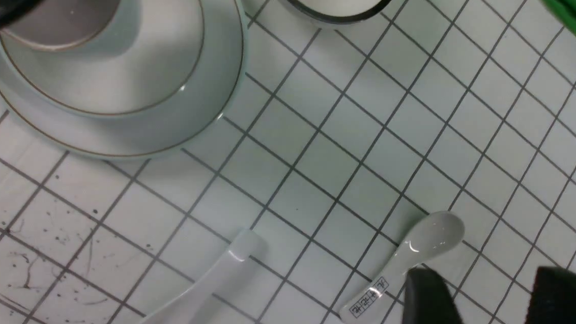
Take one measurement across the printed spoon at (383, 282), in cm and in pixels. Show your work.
Actual size ~ 13.2 cm
Edge pixels: (342, 320), (456, 216)
Size in pixels = sqrt((456 - 342)**2 + (320 - 216)**2) = 154 px
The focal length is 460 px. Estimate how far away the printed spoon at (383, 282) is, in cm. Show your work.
Depth = focal length * actual size / size in pixels = 460 * 13.2 / 154 = 39.4 cm
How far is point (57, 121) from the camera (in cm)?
32.5
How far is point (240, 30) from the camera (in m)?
0.36
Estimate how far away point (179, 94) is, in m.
0.35
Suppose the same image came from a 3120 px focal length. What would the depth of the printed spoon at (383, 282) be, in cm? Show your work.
Depth = focal length * actual size / size in pixels = 3120 * 13.2 / 154 = 267.4 cm
